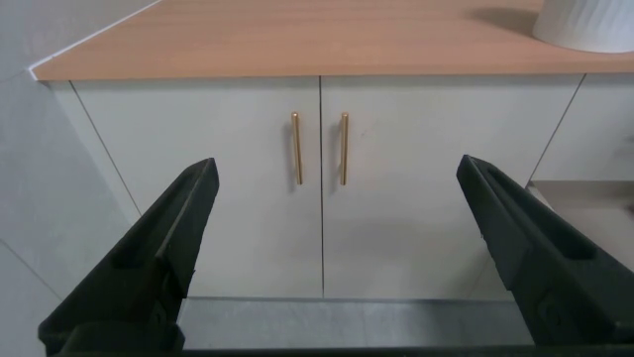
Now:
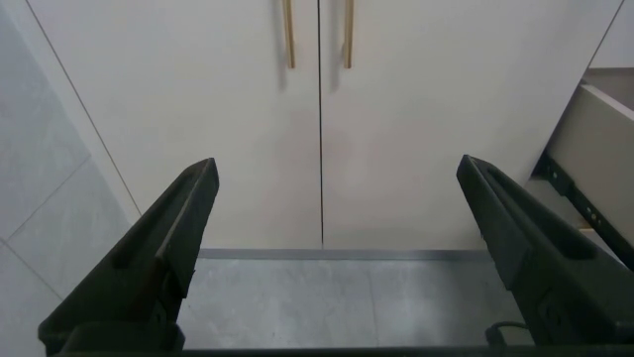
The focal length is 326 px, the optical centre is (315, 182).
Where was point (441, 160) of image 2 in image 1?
[420, 238]
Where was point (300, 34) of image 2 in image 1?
[306, 159]
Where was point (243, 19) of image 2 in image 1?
[262, 150]
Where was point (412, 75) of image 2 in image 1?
[394, 185]
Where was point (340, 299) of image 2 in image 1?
[338, 340]
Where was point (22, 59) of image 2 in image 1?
[91, 176]
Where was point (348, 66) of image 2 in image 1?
[343, 183]
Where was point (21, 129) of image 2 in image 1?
[90, 230]
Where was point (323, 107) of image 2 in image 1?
[324, 204]
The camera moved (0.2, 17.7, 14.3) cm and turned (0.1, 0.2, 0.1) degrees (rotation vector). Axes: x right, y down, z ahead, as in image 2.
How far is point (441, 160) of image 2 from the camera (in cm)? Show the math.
Match in image 1: (420, 238)
Lens distortion: small
With the camera's turn undone = (420, 238) rotated by (-0.1, -0.2, -0.1) degrees = (419, 238)
Parallax in y = 238 - 160 = 78 px
Pixels from centre = 238 - 182 = 56 px
Depth = (focal length * move down - pixels from centre * move ahead) / parallax = (326 * 17.7 - 56 * 14.3) / 78 = (5770.2 - 800.8) / 78 = 4969.4 / 78 = 63.7 cm
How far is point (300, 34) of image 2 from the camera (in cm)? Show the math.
Match in image 1: (306, 159)
Lens distortion: small
With the camera's turn undone = (306, 159) rotated by (-0.1, -0.2, -0.1) degrees = (305, 160)
Parallax in y = 160 - 34 = 126 px
Pixels from centre = 160 - 182 = -22 px
Depth = (focal length * move down - pixels from centre * move ahead) / parallax = (326 * 17.7 - (-22) * 14.3) / 126 = (5770.2 - (-314.6)) / 126 = 6084.8 / 126 = 48.3 cm
